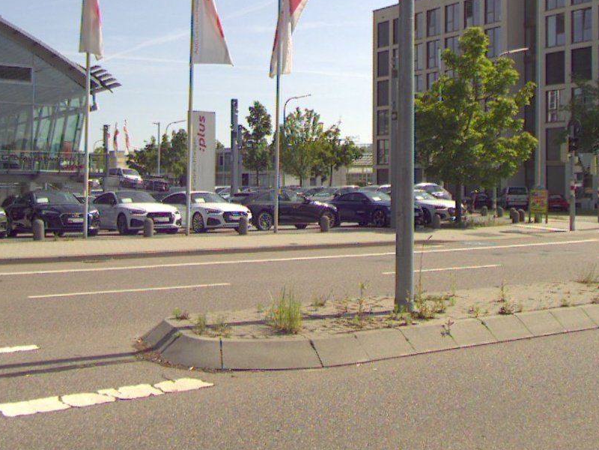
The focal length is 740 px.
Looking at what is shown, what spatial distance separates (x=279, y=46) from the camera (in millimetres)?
22129

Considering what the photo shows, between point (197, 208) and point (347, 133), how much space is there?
3422 centimetres

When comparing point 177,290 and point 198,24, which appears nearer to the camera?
point 177,290

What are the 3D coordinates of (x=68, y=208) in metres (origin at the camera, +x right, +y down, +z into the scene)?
(-6.49, -0.42, 20.09)

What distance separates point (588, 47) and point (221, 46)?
58.7 meters

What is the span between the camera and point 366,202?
29020 millimetres

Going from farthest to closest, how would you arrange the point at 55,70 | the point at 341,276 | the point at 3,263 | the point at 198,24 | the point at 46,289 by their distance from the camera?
1. the point at 55,70
2. the point at 198,24
3. the point at 3,263
4. the point at 341,276
5. the point at 46,289

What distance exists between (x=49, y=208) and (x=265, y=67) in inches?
306

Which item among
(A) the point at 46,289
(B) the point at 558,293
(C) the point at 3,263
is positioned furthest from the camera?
(C) the point at 3,263

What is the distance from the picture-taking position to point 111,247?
15.5m

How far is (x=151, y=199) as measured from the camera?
22.2 metres

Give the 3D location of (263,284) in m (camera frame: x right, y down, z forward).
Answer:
(-0.49, 0.75, 9.85)

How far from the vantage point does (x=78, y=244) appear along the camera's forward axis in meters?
15.6

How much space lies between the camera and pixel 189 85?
20.3 m

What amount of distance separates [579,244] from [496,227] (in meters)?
5.97

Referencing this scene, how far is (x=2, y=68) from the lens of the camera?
4118cm

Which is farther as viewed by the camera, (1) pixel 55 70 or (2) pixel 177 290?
(1) pixel 55 70

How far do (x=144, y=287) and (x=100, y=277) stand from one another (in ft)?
4.75

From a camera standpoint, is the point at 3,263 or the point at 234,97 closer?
the point at 3,263

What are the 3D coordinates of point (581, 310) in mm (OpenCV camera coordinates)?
(2777, 795, 7896)

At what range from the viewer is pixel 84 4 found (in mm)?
18255

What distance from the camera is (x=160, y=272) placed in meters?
11.5

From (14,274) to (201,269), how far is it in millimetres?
2989
